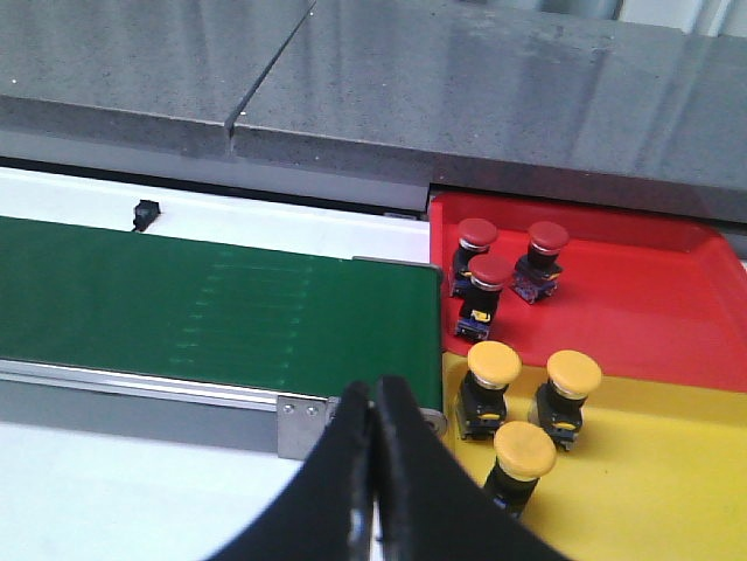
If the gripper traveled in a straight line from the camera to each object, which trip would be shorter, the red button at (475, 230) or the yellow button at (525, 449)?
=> the yellow button
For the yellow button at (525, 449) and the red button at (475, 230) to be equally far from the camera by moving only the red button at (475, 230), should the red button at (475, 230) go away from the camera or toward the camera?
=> toward the camera
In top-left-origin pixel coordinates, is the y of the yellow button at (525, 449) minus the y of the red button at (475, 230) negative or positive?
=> positive
